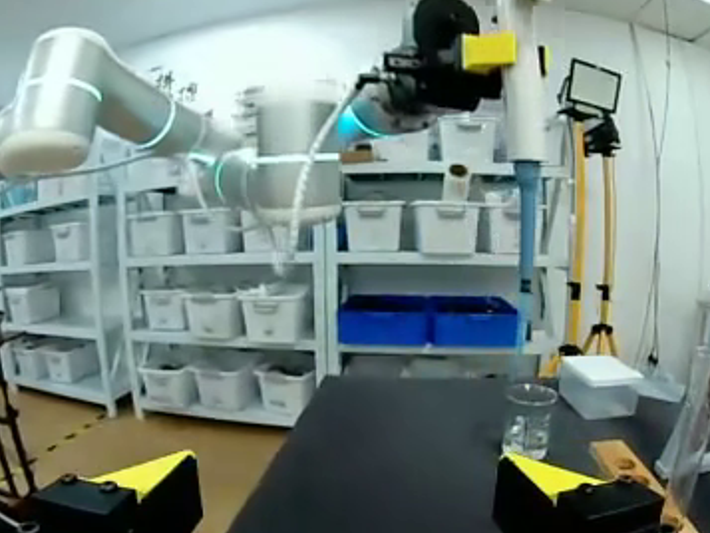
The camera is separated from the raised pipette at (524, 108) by 9.7 in.
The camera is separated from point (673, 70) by 82.4 in.
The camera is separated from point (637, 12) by 77.1 in.
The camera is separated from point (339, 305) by 80.9 in.
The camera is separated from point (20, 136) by 14.1 in.
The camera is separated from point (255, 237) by 80.5 in.
